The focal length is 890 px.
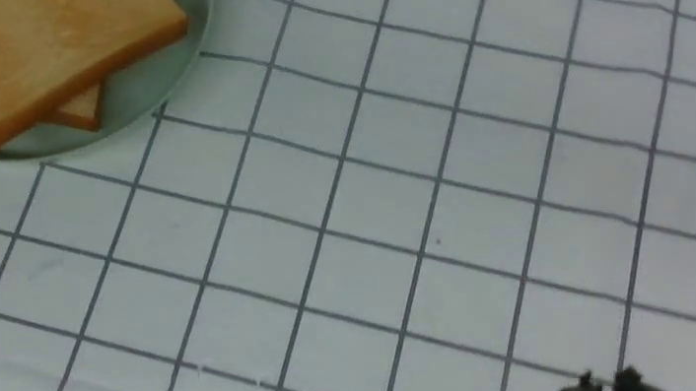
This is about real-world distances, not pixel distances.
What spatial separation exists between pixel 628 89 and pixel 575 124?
0.033 m

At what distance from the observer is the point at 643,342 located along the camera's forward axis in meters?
0.405

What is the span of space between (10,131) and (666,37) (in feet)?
1.056

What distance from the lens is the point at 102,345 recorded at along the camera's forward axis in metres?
0.400

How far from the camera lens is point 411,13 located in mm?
471

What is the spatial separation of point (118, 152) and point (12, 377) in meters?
0.121

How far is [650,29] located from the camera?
18.43 inches

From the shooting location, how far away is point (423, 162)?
43.8 centimetres

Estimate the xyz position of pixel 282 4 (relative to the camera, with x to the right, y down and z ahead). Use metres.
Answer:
(-0.035, -0.100, 0.472)

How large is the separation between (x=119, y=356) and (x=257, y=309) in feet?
0.219

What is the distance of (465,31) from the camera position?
1.533 ft

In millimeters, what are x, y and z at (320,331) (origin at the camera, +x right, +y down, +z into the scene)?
(-12, 62, 404)

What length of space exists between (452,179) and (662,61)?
121 mm

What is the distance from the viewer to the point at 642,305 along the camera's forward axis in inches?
16.22

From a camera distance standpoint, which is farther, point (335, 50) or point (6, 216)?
point (335, 50)

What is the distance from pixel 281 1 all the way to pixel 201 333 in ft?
0.597

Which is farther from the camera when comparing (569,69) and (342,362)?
(569,69)

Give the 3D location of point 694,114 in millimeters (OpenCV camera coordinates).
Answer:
(164, -38, 450)

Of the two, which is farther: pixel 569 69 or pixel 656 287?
pixel 569 69

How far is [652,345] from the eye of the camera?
15.92 inches

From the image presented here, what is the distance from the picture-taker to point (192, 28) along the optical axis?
0.456 metres
